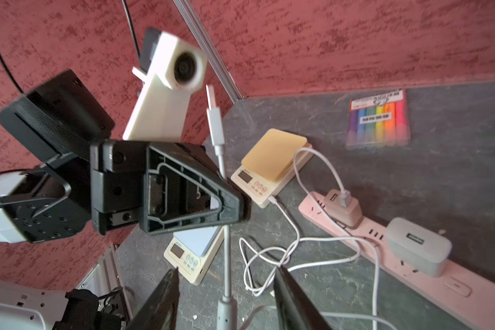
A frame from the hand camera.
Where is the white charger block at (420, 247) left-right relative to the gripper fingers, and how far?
Just about 7.6in to the right.

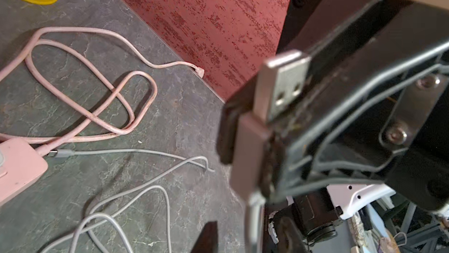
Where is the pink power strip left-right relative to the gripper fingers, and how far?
Just about 8.5in to the left.

